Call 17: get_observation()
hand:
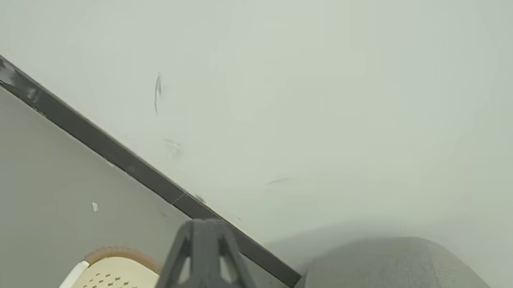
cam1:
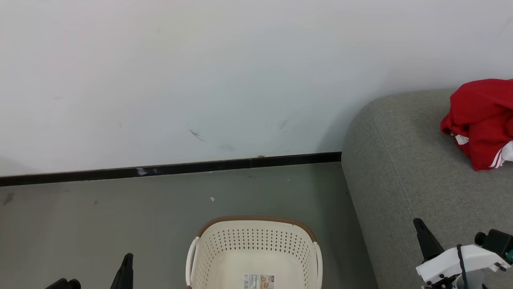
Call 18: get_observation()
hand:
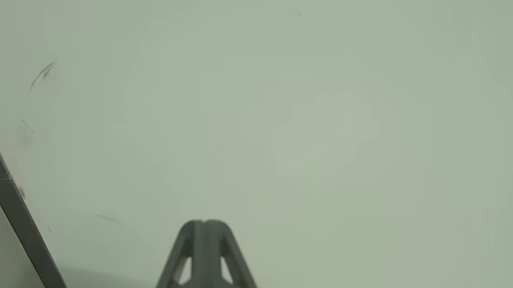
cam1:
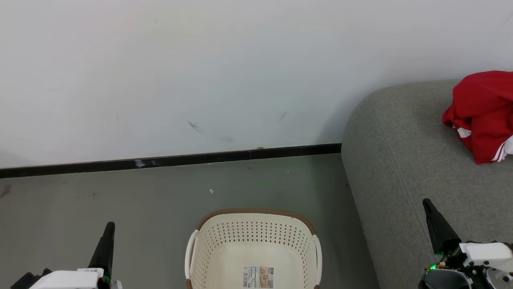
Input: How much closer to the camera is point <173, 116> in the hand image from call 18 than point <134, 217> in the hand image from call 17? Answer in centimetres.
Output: 9.7
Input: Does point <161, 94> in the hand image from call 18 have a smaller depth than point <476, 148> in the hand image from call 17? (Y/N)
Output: Y.
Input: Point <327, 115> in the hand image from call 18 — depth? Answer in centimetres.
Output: 55.4
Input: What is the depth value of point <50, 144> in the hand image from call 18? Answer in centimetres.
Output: 59.0
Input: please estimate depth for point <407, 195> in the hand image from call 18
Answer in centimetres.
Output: 60.4
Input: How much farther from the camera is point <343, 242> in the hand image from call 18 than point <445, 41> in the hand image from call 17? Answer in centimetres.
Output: 10.8
